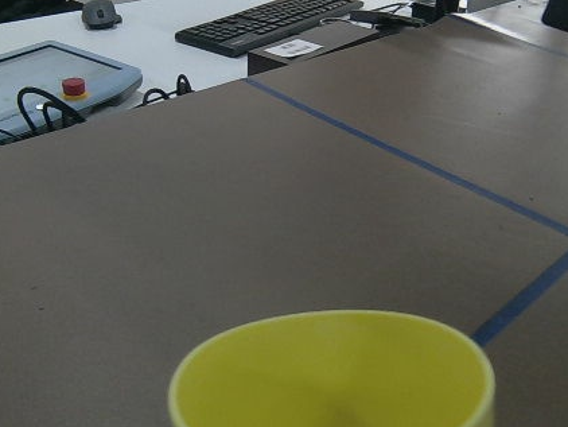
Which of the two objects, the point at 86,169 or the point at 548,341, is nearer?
the point at 548,341

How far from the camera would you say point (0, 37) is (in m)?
1.07

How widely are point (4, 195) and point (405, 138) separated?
350mm

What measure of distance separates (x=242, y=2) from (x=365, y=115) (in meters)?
0.80

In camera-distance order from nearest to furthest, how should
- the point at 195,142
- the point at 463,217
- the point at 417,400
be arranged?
the point at 417,400, the point at 463,217, the point at 195,142

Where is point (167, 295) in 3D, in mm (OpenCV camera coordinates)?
(-71, 50, 389)

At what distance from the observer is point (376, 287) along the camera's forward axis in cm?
40.5

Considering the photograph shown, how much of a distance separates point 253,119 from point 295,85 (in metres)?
0.10

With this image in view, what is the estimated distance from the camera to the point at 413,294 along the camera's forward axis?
400mm

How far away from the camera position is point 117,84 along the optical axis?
838 millimetres

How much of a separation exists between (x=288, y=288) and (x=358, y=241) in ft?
0.24

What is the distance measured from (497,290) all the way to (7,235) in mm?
331

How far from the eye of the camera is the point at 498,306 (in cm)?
39.3

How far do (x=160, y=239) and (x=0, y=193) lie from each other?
13.9 cm

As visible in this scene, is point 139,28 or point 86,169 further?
point 139,28

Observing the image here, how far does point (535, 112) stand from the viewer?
2.128 ft

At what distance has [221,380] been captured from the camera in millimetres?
164

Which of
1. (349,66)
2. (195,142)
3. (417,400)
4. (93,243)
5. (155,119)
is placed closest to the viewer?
(417,400)

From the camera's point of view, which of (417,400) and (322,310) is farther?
(322,310)

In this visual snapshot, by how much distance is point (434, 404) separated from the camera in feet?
0.53

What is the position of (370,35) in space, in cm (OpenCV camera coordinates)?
(13.5, -27.7, 95.5)

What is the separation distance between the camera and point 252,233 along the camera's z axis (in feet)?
1.47

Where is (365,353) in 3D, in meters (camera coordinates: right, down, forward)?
(0.022, 0.038, 0.174)
